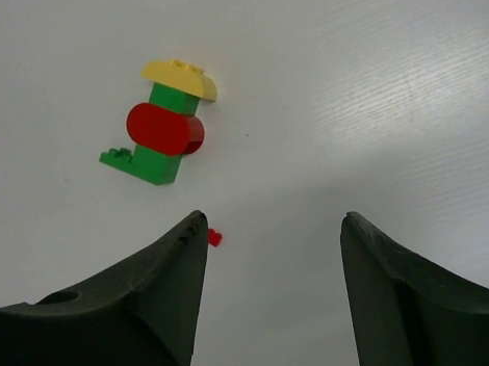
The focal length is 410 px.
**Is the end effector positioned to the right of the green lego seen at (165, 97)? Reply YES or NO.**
YES

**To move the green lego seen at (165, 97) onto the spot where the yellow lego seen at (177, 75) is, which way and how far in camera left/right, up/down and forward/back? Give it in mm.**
10 mm right, then 18 mm up, then 4 mm back

